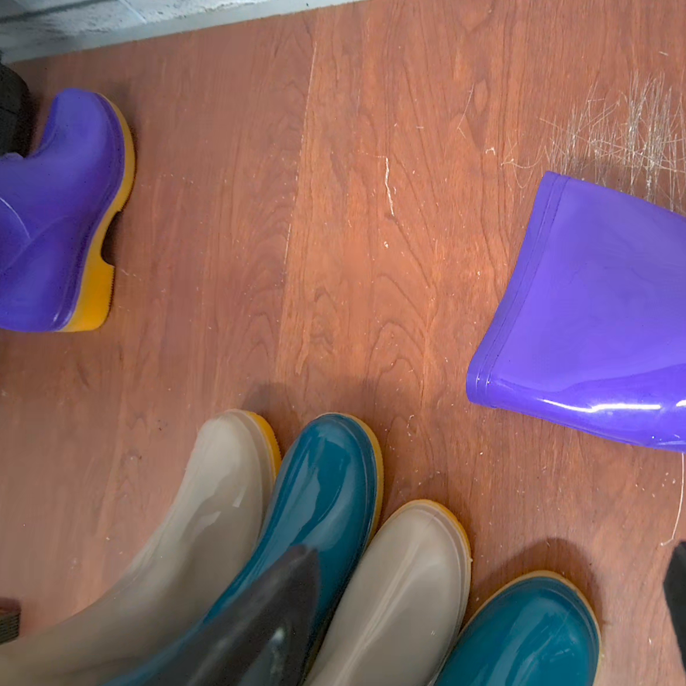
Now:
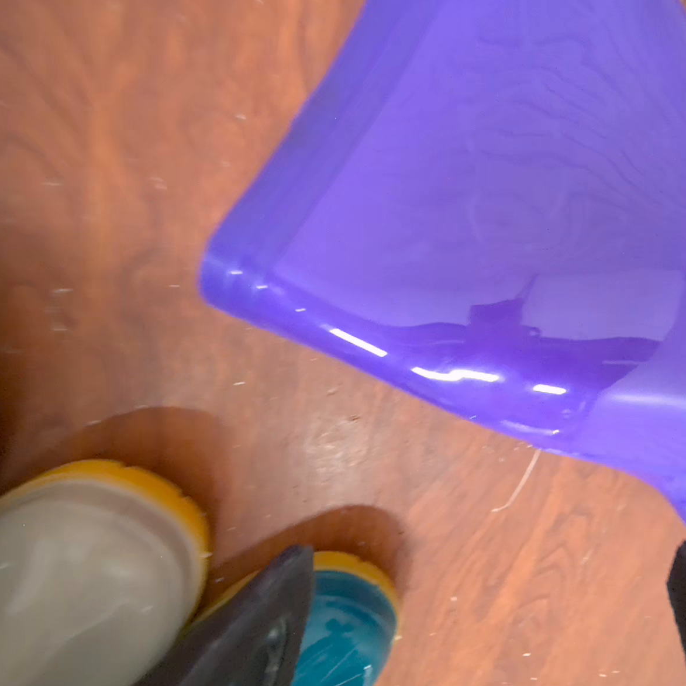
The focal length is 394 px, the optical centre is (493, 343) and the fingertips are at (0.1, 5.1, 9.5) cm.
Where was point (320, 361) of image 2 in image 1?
[520, 434]
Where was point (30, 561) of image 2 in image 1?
[395, 551]
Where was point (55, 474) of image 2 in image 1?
[406, 504]
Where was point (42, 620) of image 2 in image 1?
[399, 587]
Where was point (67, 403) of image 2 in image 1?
[410, 473]
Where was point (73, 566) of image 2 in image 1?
[413, 552]
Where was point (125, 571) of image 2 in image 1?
[436, 559]
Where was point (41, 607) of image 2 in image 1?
[402, 573]
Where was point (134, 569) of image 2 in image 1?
[440, 558]
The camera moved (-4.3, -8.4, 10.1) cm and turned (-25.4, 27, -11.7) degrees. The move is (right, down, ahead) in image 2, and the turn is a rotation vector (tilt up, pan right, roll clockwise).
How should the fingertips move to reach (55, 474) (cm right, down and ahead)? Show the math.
Same point in image 1: (406, 504)
Lens distortion: small
With the camera's turn undone = (406, 504) rotated by (25.4, -27, 11.7) degrees = (164, 290)
Shift in y = 290 - 474 = -184 px
Pixels from centre = 290 - 343 = -53 px
Depth = (focal length * move down - pixels from centre * move ahead) / shift = (394 * (-8.4) - (-53) * 10.1) / (-184) = (-3309.6 - (-535.3)) / (-184) = -2774.3 / (-184) = 15.1 cm
Right of the camera: about -16.8 cm
Down from the camera: about 4.7 cm
From the fingertips = (right, down, depth) - fingertips = (-16.8, 4.7, 15.1) - (0.1, 5.1, 9.5) = (-16.9, -0.4, 5.6) cm
Is that point where the fingertips would close? no
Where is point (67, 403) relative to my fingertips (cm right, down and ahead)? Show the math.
Same point in image 1: (410, 473)
Lens distortion: small, but non-square pixels can throw off triangulation
Depth by eye: about 15.0 cm
Right of the camera: about -16.2 cm
Down from the camera: about 2.1 cm
From the fingertips = (right, down, depth) - fingertips = (-16.2, 2.1, 15.0) - (0.1, 5.1, 9.5) = (-16.3, -3.0, 5.5) cm
Is that point where the fingertips would close? no
